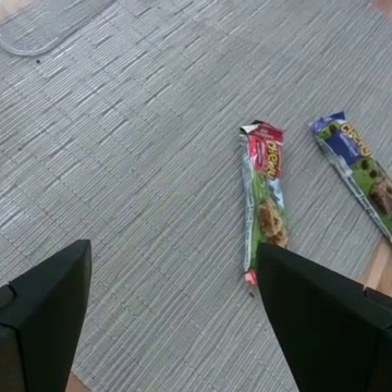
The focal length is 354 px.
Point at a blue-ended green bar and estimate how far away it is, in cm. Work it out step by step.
Pixel: (369, 180)
Edges: (355, 196), (386, 172)
Apparent size = sqrt((386 - 355)**2 + (196 - 172)**2) = 39 px
Actual size ~ 3.5 cm
Depth = focal length * actual size / apparent size = 354 * 3.5 / 39 = 31.8 cm
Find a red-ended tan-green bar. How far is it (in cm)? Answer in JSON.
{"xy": [266, 196], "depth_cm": 28.9}
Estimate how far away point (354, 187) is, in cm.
32.3
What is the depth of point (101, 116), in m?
0.30
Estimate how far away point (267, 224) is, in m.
0.28
